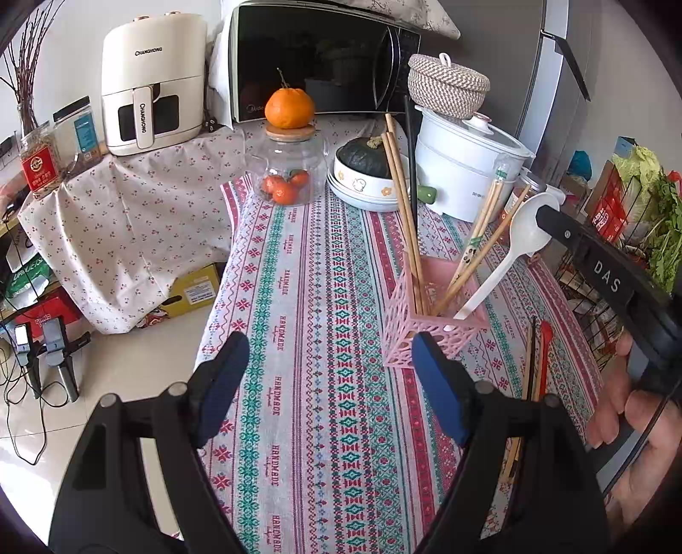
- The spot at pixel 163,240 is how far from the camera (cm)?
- 52.1 cm
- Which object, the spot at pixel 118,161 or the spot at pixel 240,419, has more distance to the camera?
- The spot at pixel 118,161
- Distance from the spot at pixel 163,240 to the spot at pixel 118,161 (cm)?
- 21.9 cm
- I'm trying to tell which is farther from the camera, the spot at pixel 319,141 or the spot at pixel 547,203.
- The spot at pixel 319,141
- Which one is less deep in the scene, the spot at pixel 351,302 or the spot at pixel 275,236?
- The spot at pixel 351,302
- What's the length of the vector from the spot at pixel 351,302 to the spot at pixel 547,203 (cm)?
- 23.7 cm
